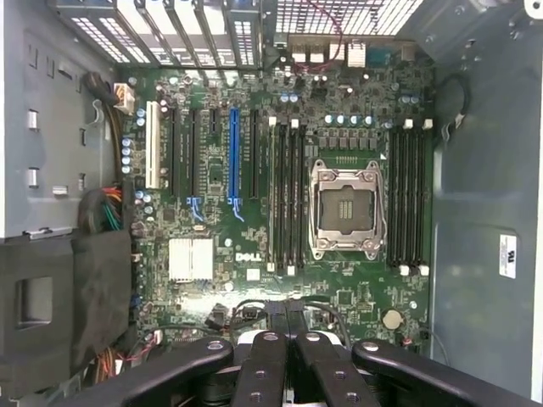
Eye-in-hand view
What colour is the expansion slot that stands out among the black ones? The one that stands out is blue.
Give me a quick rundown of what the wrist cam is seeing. We're looking down into an open metal computer chassis with a Dell motherboard inside. There's a processor socket flanked by memory slots, a column of expansion slots to its left, and cables along the left side. The dark gripper comes in from the bottom edge of the view.
Find the depth of pixel <422, 109>. Measure in cm. 35.1cm
Could you check which is nearer to the camera, pixel <310, 192> or pixel <78, 318>? pixel <78, 318>
In terms of depth, which comes first from the camera: the green motherboard located at <355, 297> or pixel <80, 30>? pixel <80, 30>
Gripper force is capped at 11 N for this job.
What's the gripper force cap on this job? 11 N
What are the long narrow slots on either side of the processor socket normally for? Holding RAM modules
